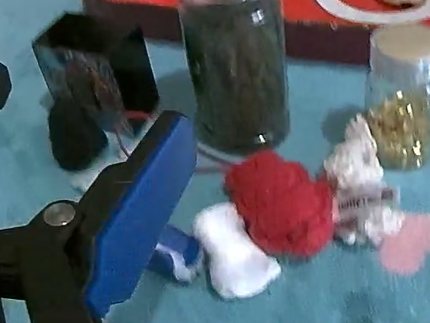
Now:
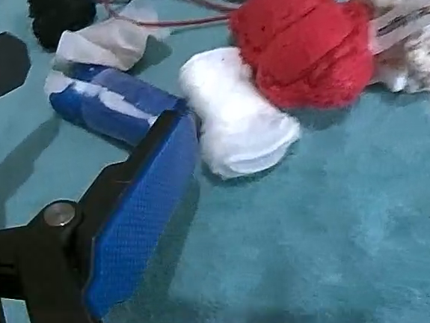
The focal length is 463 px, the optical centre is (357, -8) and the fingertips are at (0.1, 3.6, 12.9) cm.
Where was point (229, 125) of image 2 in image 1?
[229, 262]
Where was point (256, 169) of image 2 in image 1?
[248, 293]
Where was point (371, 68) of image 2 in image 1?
[332, 230]
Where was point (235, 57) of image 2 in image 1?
[233, 212]
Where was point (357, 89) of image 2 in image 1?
[322, 244]
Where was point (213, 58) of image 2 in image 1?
[217, 212]
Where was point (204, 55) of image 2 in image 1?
[210, 209]
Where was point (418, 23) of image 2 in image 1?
[367, 206]
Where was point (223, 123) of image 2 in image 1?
[225, 260]
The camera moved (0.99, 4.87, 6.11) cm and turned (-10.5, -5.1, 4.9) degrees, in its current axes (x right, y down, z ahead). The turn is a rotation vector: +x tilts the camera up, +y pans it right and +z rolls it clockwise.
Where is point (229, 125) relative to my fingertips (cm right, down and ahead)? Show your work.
Match in image 1: (229, 262)
Lens distortion: too large to triangulate
Depth ≈ 13.7 cm
Right of the camera ≈ -4.0 cm
Down from the camera ≈ 4.2 cm
Offset = (right, down, depth) - fingertips = (-4.0, 4.2, 13.7) - (0.1, 3.6, 12.9) = (-4.1, 0.6, 0.8) cm
Between the fingers? maybe
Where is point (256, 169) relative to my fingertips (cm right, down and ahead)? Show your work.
Match in image 1: (248, 293)
Lens distortion: too large to triangulate
Depth ≈ 13.5 cm
Right of the camera ≈ -3.2 cm
Down from the camera ≈ 5.5 cm
Offset = (right, down, depth) - fingertips = (-3.2, 5.5, 13.5) - (0.1, 3.6, 12.9) = (-3.3, 1.9, 0.6) cm
Between the fingers? no
